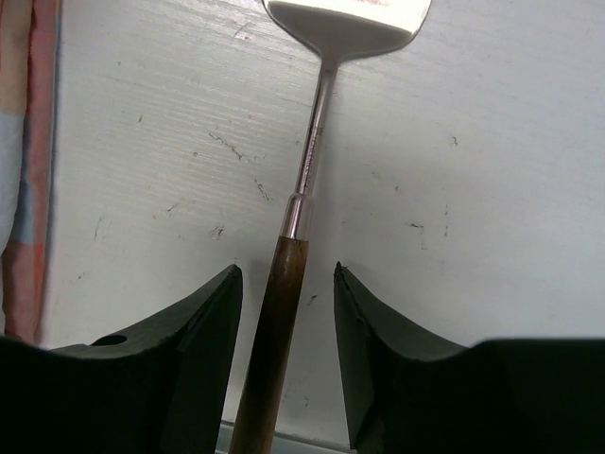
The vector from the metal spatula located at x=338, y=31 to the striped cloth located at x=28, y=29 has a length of 11cm.
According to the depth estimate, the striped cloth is 13cm from the camera.
